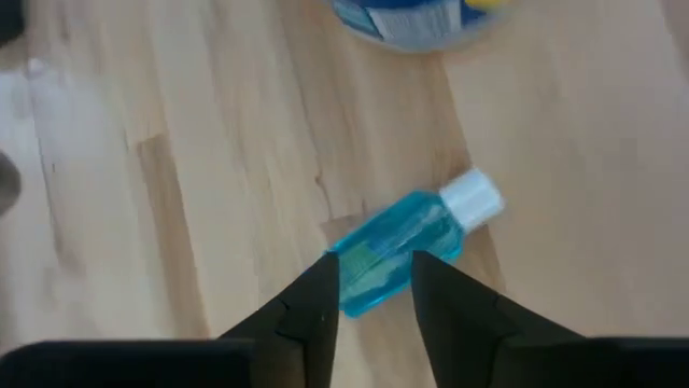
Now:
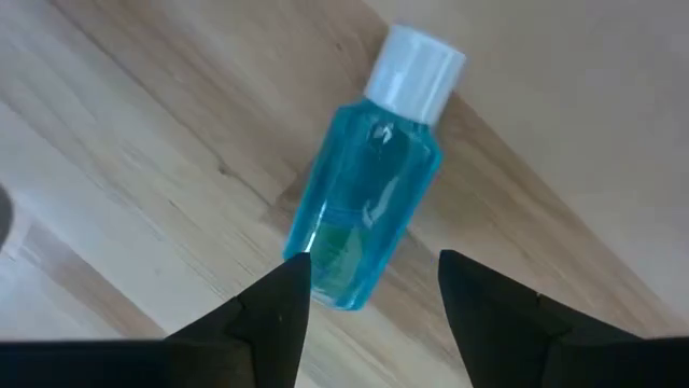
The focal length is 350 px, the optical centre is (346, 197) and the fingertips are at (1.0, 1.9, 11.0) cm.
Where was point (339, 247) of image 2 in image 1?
[368, 267]
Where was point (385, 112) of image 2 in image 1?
[444, 208]
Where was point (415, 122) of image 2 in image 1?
[457, 223]
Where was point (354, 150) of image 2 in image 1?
[411, 217]
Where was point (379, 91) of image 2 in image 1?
[446, 196]
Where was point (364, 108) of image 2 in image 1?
[433, 198]
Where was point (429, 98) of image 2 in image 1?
[471, 217]
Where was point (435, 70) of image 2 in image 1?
[482, 204]
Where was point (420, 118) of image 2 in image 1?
[461, 223]
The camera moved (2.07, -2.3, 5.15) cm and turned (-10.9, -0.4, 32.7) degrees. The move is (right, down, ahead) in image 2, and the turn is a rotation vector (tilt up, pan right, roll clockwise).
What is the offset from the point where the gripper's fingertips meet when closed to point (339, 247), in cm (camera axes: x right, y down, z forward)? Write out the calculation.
Match in image 1: (368, 267)
Lens distortion: small
With the camera's turn undone = (368, 267) rotated by (10.9, 0.4, -32.7) degrees = (385, 180)
Parallax in y = 180 − 247 = -67 px
Pixels from centre = 180 − 197 = -17 px
Depth = (focal length × move down − pixels from centre × move ahead) / parallax = (350 × (-2.3) − (-17) × 5.15) / (-67) = (-805 − (-87.55)) / (-67) = -717.45 / (-67) = 10.7 cm
Right of the camera = (x − centre x) × depth / focal length = (339 − 346) × 10.7 / 350 = -0.2 cm
Down from the camera = (y − centre y) × depth / focal length = (247 − 197) × 10.7 / 350 = 1.5 cm
Offset = (right, down, depth) − fingertips = (-0.2, 1.5, 10.7) − (1.0, 1.9, 11.0) = (-1.2, -0.4, -0.3) cm
Between the fingers? yes
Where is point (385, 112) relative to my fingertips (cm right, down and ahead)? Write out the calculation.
Match in image 1: (444, 208)
Lens distortion: small
With the camera's turn undone = (444, 208) rotated by (10.9, 0.4, -32.7) degrees = (420, 87)
Parallax in x = 420 − 385 = 35 px
Pixels from centre = 420 − 346 = 74 px
Depth = (focal length × move right − pixels from centre × move ahead) / parallax = (350 × 2.07 − 74 × 5.15) / 35 = (724.5 − 381.1) / 35 = 343.4 / 35 = 9.8 cm
Right of the camera = (x − centre x) × depth / focal length = (385 − 346) × 9.8 / 350 = 1.1 cm
Down from the camera = (y − centre y) × depth / focal length = (112 − 197) × 9.8 / 350 = -2.4 cm
Offset = (right, down, depth) − fingertips = (1.1, -2.4, 9.8) − (1.0, 1.9, 11.0) = (0.1, -4.3, -1.2) cm
Between the fingers? no
